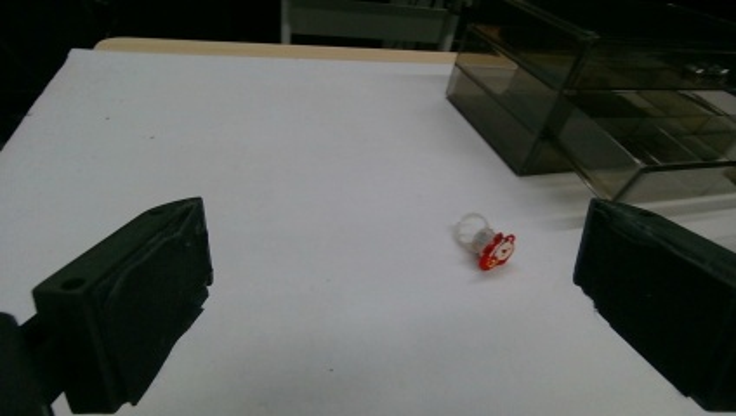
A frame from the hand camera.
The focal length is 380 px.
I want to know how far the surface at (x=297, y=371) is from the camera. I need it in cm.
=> roughly 15.7 cm
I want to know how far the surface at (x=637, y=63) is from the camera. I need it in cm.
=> roughly 24.8 cm
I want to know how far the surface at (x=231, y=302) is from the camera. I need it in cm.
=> roughly 17.6 cm
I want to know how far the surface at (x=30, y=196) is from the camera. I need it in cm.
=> roughly 20.6 cm
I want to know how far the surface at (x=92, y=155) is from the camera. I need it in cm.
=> roughly 23.9 cm
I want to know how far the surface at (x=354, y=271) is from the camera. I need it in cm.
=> roughly 20.1 cm
